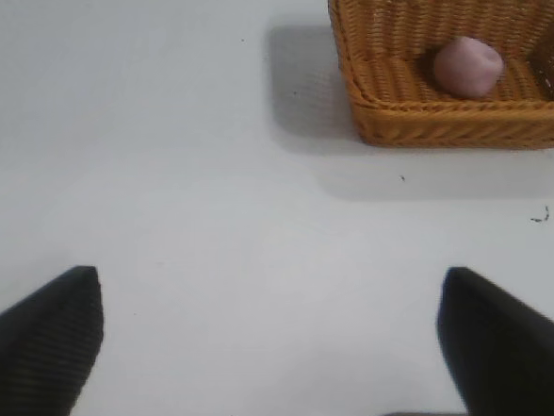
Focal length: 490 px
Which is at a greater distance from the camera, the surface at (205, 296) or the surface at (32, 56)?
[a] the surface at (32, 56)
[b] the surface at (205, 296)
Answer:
a
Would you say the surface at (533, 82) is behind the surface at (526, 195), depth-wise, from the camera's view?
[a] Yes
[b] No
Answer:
a
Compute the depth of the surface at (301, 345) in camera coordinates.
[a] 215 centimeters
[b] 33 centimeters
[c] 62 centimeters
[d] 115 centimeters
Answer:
b
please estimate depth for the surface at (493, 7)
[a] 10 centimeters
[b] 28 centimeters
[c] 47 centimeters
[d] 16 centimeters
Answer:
c
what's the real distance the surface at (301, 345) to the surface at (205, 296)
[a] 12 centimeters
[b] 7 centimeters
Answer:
b
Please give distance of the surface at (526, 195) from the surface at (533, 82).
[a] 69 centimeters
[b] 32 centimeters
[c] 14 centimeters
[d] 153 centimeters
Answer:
c
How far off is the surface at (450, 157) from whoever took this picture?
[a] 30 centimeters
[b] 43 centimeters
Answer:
b
